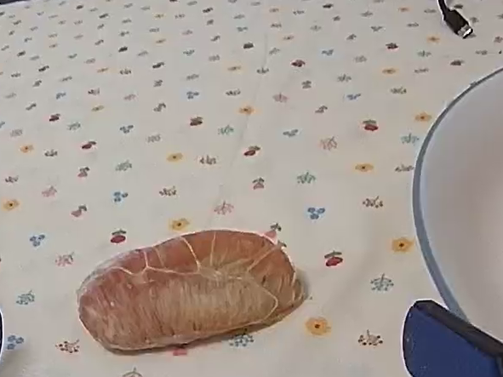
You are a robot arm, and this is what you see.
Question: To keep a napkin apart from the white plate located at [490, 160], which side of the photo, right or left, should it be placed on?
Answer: Left.

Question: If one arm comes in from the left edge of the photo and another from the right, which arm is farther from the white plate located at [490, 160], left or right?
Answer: Left.

